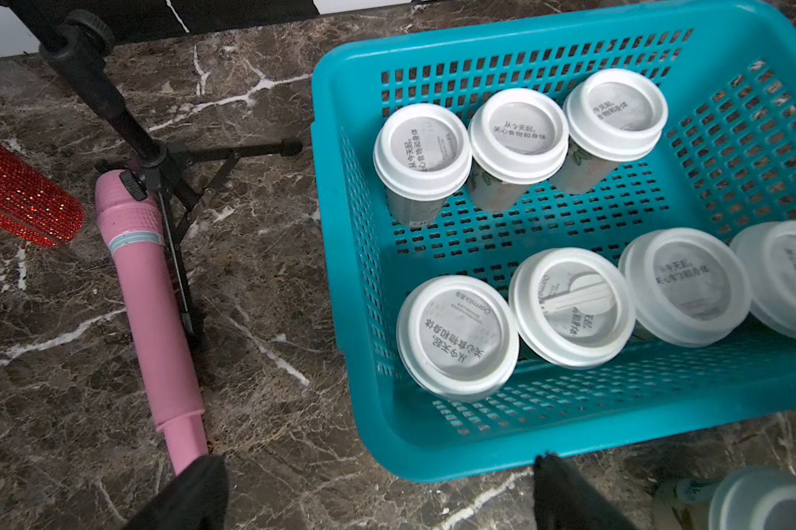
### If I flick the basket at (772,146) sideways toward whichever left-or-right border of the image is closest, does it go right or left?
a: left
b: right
b: right

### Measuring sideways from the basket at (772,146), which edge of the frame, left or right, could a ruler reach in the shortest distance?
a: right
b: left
a: right

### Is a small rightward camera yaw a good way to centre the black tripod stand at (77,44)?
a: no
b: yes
a: no

